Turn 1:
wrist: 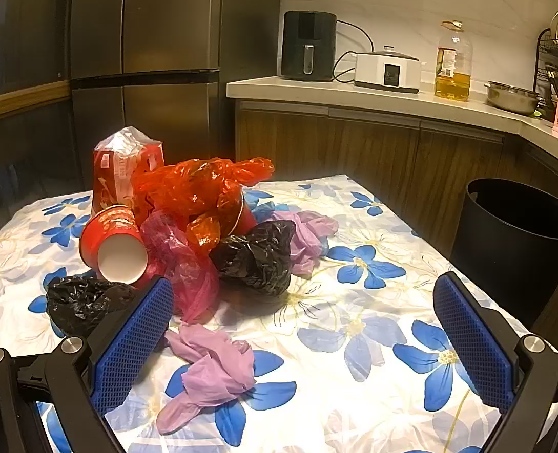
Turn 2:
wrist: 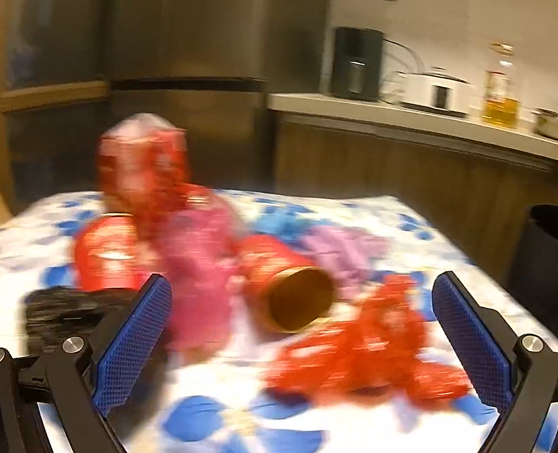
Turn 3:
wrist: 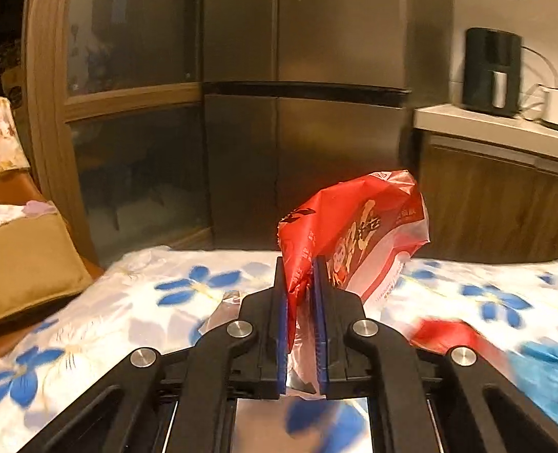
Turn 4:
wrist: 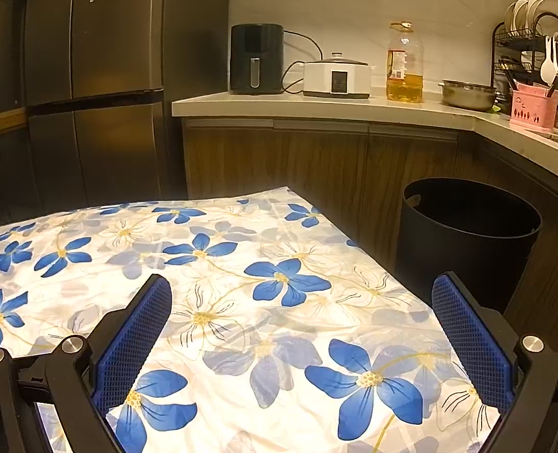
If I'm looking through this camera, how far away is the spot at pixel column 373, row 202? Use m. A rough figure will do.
0.99 meters

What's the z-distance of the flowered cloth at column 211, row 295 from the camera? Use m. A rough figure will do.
0.34 meters

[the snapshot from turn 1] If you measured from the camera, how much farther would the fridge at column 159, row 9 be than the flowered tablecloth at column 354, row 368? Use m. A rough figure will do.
0.51 meters

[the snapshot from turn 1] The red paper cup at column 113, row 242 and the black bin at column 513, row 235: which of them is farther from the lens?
the black bin

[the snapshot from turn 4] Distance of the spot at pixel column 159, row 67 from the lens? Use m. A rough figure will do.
0.84 meters

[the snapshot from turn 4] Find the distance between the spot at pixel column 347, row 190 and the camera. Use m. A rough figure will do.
0.99 meters

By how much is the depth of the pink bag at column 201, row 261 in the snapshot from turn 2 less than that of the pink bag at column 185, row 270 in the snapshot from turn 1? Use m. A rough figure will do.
0.05 meters

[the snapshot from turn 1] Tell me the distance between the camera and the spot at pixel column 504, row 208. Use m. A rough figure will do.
0.49 meters

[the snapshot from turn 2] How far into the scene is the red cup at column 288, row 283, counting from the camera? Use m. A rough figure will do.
0.24 meters

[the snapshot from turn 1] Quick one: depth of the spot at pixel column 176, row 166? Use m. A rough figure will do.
0.30 meters

